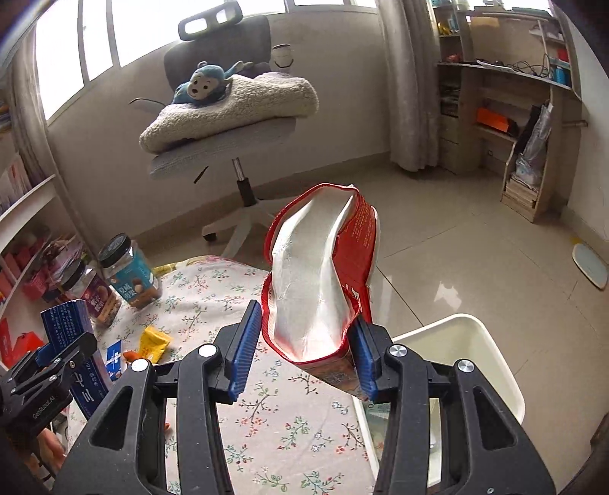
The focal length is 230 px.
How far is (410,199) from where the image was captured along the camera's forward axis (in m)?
1.063

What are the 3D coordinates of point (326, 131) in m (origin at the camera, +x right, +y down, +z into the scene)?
(0.125, -0.674, 1.233)

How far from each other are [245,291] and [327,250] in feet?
1.281

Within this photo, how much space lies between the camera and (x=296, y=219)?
0.402ft

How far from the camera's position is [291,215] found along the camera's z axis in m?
0.126

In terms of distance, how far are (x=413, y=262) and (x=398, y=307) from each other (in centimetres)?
20.3

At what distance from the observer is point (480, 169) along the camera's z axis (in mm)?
1221

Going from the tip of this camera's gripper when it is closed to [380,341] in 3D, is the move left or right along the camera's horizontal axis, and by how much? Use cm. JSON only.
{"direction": "right", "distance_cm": 2.9}

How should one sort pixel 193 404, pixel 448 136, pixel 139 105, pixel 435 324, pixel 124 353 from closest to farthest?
pixel 193 404, pixel 435 324, pixel 124 353, pixel 139 105, pixel 448 136

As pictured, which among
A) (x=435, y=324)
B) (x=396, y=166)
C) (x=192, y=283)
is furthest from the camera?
(x=396, y=166)

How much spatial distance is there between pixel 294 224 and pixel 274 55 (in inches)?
28.84

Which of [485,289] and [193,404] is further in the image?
[485,289]

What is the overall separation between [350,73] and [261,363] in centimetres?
142.2

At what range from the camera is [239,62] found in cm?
59.2

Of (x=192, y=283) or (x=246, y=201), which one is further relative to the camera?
(x=246, y=201)

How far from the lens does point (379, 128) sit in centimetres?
129.2

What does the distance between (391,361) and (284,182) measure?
1338 millimetres

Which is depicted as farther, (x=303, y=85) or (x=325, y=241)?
(x=303, y=85)

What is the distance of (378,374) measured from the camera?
6.9 cm

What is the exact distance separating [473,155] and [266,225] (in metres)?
1.370

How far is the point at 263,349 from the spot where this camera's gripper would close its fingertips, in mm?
241

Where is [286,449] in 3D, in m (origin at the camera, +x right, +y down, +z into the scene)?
(-0.023, 0.244, 0.208)

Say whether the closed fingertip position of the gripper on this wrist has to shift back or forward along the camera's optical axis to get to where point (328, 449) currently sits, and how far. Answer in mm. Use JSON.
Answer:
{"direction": "forward", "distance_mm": 72}

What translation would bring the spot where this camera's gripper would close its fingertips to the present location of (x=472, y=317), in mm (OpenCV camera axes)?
(258, 69, 153)

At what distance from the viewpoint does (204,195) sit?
1.234 m

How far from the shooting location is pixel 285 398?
0.266m

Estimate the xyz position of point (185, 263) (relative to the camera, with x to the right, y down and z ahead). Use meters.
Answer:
(-0.299, 0.037, 0.533)
